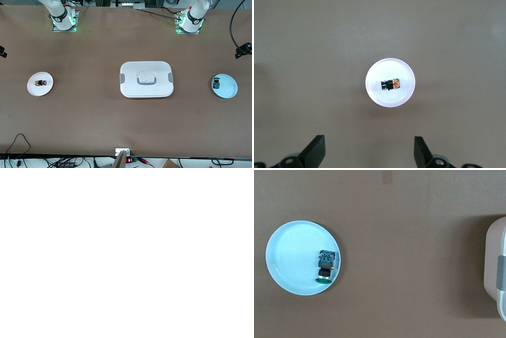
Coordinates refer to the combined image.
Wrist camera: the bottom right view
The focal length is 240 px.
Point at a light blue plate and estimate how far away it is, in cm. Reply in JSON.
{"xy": [293, 263], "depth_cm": 60.3}
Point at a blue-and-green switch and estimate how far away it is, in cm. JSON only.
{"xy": [326, 266], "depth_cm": 57.1}
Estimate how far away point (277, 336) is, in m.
0.649
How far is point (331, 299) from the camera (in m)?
0.619
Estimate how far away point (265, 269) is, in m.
0.612
